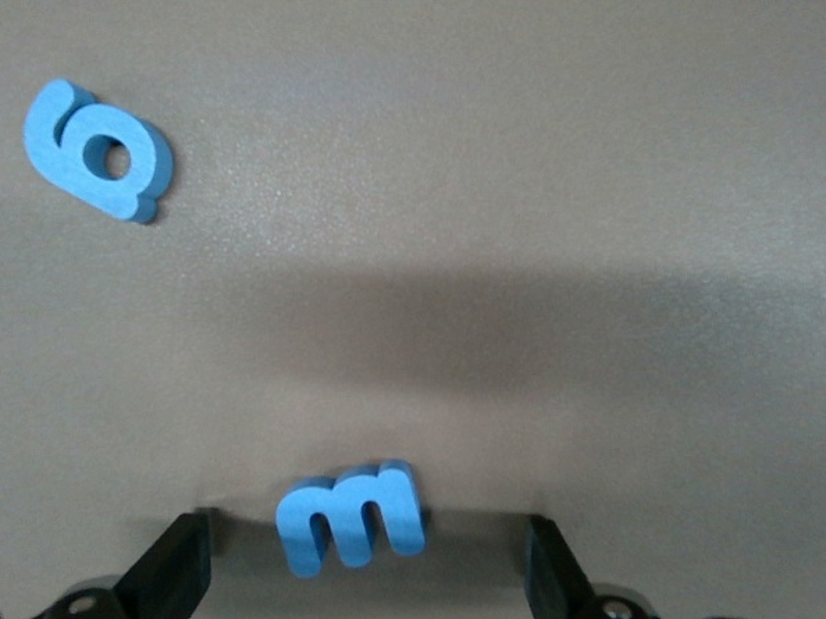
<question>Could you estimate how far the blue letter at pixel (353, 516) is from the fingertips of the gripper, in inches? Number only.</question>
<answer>1.2</answer>
